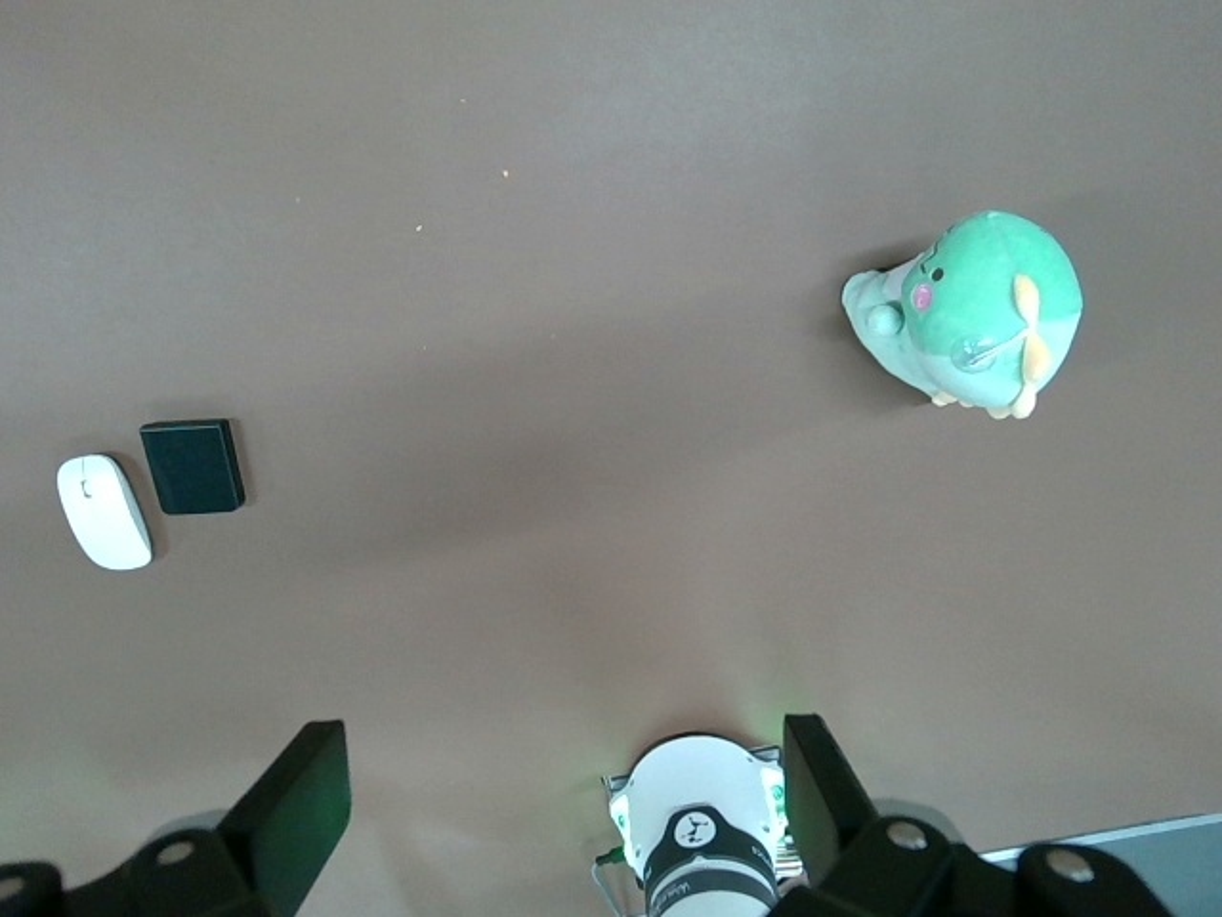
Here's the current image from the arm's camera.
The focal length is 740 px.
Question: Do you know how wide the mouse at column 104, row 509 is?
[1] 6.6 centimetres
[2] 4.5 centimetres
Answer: [1] 6.6 centimetres

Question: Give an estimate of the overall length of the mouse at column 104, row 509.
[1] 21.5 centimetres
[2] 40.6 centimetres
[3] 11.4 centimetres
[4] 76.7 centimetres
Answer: [3] 11.4 centimetres

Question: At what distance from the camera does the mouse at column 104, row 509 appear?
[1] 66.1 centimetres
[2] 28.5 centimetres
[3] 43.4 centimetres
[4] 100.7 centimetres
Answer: [1] 66.1 centimetres

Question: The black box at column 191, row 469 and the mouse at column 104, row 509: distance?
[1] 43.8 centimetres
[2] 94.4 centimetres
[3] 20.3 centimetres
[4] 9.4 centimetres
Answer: [4] 9.4 centimetres

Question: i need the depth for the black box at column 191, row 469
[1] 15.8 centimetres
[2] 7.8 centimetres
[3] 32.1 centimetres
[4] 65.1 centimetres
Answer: [4] 65.1 centimetres

